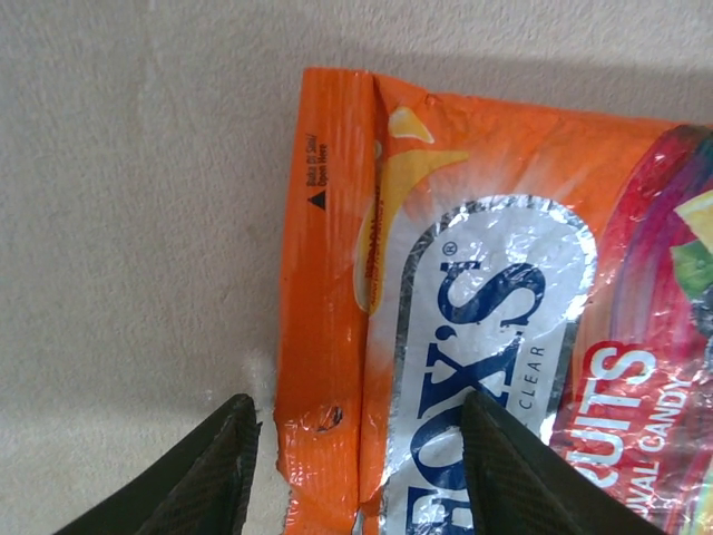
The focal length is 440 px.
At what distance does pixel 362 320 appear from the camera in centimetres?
7.8

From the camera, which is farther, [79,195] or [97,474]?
[97,474]

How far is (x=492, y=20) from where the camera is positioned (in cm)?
7.8

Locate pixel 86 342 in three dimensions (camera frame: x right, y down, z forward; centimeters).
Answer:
(-5.6, 1.6, 9.0)

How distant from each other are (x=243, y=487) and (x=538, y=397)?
0.202ft

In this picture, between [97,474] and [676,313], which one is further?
[97,474]

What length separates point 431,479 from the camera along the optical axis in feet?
0.301

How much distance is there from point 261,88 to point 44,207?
0.046 meters

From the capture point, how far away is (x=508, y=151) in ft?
0.228

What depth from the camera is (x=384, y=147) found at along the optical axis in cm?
7.0

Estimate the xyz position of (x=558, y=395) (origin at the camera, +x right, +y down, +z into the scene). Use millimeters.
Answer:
(40, 25, 83)

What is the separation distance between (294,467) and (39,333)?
0.059 metres

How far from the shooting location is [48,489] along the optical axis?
10.2cm

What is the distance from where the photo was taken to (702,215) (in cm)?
7.1

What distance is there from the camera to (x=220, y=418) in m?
0.078

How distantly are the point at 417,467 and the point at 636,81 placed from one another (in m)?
0.089

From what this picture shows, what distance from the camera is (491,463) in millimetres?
75

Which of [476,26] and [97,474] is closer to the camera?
[476,26]

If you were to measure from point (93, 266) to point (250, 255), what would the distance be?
0.031 meters

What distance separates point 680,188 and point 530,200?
0.080 feet

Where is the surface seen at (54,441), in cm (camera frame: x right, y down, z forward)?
(-6.8, 4.0, 9.8)
